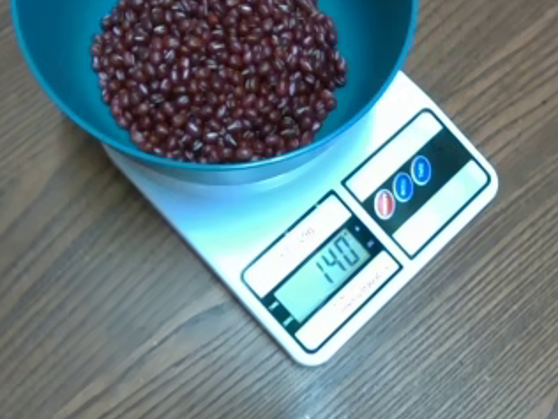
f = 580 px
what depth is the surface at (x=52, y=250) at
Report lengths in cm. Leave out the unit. 30.9
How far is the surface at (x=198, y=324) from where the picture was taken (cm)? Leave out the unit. 29.9
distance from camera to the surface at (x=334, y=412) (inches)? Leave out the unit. 11.3
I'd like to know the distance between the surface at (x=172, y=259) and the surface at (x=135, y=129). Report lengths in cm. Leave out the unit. 7.2
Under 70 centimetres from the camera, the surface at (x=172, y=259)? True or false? True.
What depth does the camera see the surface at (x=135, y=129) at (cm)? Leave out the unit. 27.9
